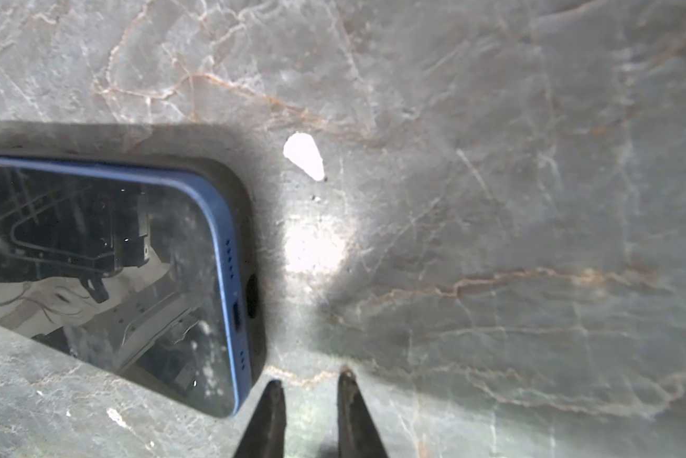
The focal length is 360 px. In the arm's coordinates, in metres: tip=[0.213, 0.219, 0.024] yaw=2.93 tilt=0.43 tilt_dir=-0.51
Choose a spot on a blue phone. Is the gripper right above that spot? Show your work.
Blue phone: at (98, 255)
Spot straight below the gripper: (325, 360)
Error right in the image ≈ -0.068 m
Error up in the image ≈ 0.026 m
Image right, in the arm's axes = (cos(yaw), sin(yaw)) = (cos(2.93), sin(2.93)) = (-0.978, 0.210)
Image up, in the arm's axes = (-sin(yaw), cos(yaw)) = (-0.210, -0.978)
Move = error right × image right + error up × image up = -0.068 × (-0.978, 0.210) + 0.026 × (-0.210, -0.978) = (0.061, -0.040) m
Goal = tip + move = (0.213, 0.219) + (0.061, -0.040) = (0.274, 0.179) m
Length of the move = √(0.061² + (-0.040)²) = 0.073 m
Lined up (within 0.02 m)? 0.073 ≥ 0.02, so no
